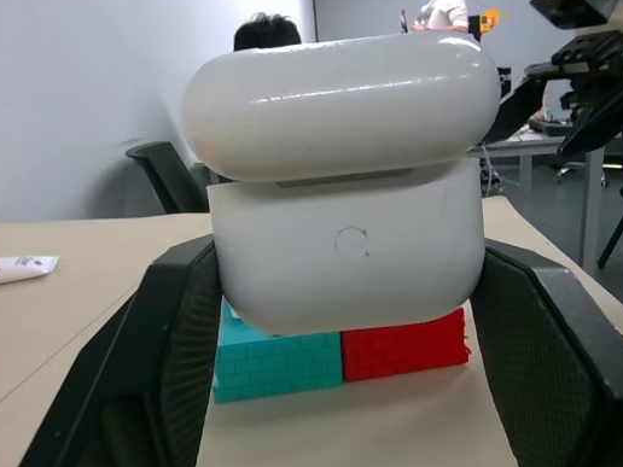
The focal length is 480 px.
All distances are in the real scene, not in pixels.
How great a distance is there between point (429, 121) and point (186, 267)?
0.05m

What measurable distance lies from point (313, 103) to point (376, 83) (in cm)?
1.1

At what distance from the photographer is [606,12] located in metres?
0.28

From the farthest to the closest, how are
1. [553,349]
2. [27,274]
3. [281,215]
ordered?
[27,274], [281,215], [553,349]

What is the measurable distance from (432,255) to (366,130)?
26 millimetres

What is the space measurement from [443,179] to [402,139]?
0.01 m

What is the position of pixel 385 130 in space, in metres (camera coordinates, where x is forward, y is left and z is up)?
(0.077, -0.012, 0.017)

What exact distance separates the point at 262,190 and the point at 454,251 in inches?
1.45

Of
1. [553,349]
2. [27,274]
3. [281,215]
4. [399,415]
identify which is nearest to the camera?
[553,349]

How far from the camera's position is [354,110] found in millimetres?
76

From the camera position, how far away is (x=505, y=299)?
8.3cm

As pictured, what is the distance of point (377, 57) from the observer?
7.8cm

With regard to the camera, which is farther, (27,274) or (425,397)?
(27,274)

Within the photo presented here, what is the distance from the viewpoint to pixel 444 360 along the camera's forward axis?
0.944 ft

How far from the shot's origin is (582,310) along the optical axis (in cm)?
6.7

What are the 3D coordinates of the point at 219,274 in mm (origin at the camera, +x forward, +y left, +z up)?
(94, 18, -8)

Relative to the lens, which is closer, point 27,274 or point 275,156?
point 275,156

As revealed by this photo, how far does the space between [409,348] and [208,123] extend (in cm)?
23.4

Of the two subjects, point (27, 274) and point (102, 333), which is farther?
point (27, 274)

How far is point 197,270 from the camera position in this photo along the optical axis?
8.2 cm

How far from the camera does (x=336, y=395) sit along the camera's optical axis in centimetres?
27.3

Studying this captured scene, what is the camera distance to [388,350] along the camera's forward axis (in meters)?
0.28

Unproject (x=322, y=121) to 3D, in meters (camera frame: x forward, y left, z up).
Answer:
(0.076, -0.002, 0.018)
